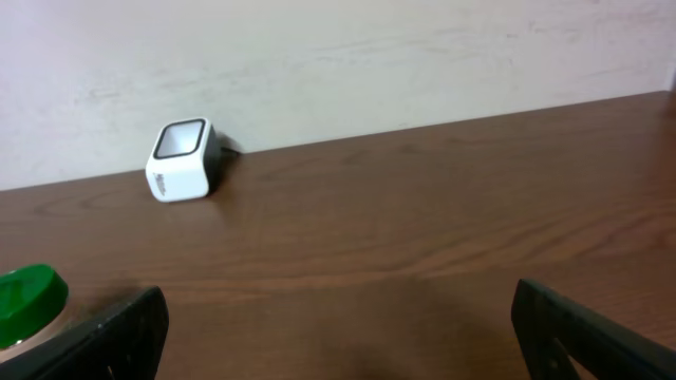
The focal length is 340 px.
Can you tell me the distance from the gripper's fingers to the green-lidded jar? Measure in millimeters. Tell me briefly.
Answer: 265 mm in a straight line.
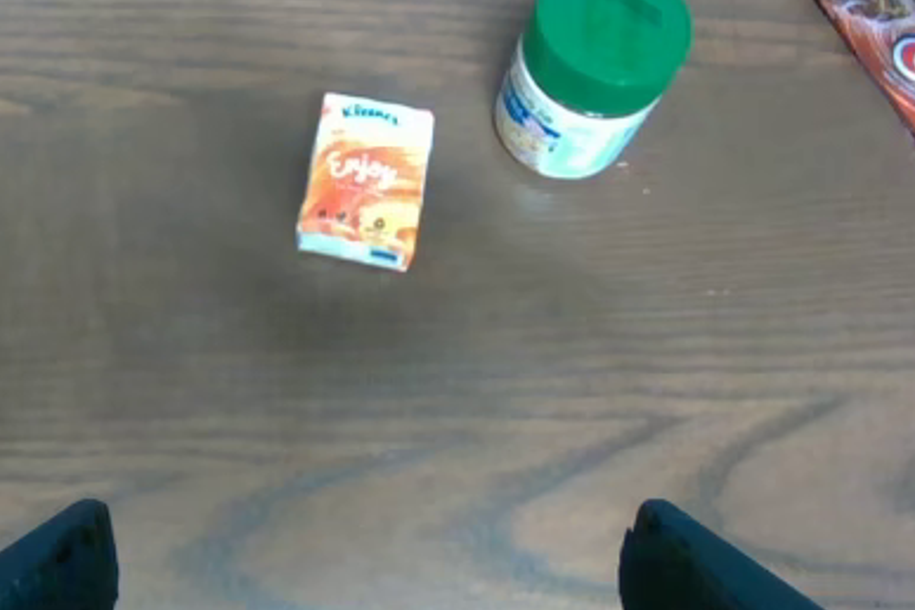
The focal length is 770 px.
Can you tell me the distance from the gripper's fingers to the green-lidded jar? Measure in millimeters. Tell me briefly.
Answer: 266 mm in a straight line.
